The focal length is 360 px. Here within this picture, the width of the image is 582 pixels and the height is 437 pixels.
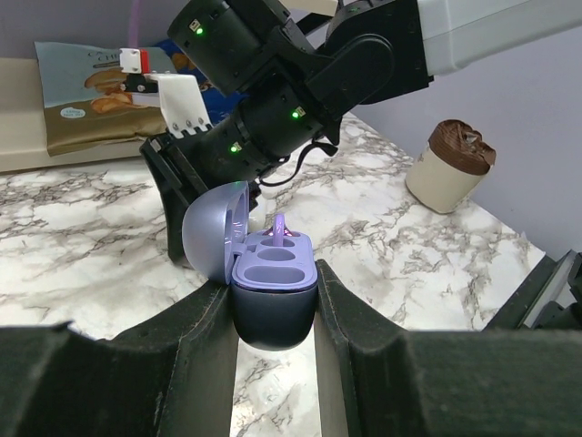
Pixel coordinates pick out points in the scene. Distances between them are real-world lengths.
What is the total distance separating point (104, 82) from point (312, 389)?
57.1 centimetres

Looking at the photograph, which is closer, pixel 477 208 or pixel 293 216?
pixel 293 216

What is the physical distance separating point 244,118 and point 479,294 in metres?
0.406

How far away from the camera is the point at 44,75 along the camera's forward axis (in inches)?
18.96

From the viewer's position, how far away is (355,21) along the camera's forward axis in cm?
21.7

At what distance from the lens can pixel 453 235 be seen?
58.5 centimetres

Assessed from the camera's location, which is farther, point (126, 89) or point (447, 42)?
point (126, 89)

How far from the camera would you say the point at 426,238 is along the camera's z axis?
55.0 cm

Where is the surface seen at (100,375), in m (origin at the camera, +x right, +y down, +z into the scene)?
(-0.017, 0.013, 0.031)

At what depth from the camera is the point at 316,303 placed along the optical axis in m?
0.105

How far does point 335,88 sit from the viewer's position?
0.233 metres

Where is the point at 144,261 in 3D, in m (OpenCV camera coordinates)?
(-0.151, 0.039, 0.359)

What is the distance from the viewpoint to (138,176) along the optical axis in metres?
0.453

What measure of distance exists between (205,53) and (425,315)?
36.5 cm

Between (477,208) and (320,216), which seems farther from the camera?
(477,208)

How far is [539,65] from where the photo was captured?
0.610m

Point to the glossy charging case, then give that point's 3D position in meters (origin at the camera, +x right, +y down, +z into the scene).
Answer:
[273, 314], at (-0.005, 0.023, 0.090)

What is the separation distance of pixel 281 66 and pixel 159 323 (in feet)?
0.702
